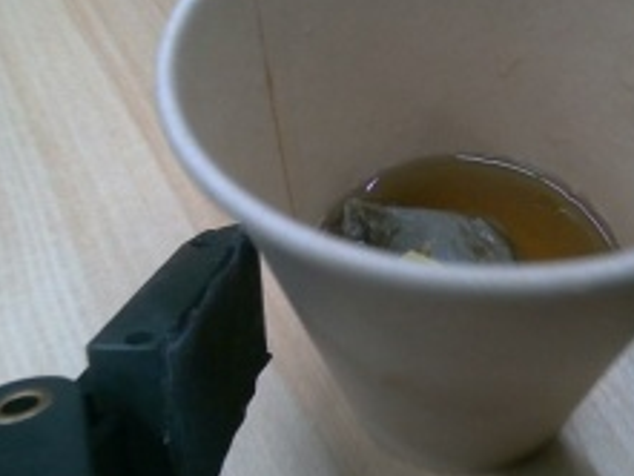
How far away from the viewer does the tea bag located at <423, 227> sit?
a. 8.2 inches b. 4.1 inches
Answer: b
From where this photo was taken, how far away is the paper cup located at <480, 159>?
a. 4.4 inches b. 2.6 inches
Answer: a
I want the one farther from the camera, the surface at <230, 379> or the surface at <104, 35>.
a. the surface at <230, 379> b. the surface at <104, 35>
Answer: b
